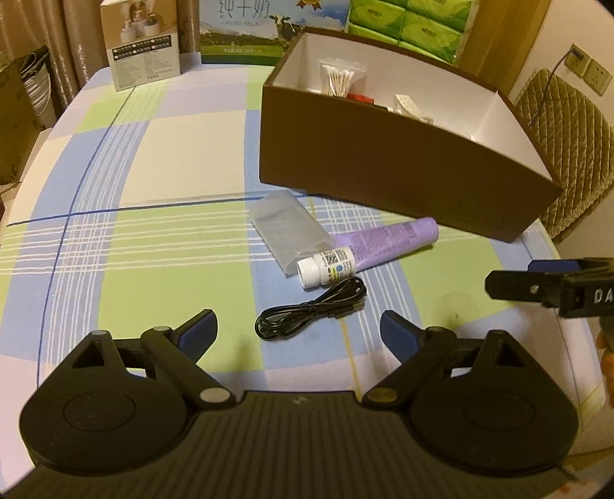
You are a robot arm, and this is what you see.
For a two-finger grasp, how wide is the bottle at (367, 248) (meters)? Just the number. 0.037
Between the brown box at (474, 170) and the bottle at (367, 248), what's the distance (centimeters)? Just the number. 13.3
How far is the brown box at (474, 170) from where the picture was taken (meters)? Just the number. 0.235
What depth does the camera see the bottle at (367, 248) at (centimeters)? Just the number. 26.6
